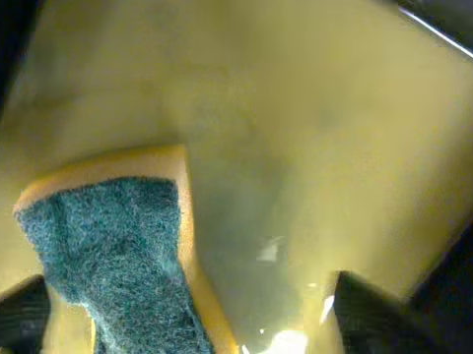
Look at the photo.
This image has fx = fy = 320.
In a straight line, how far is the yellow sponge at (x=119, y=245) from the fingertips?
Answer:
About 2.5 centimetres.
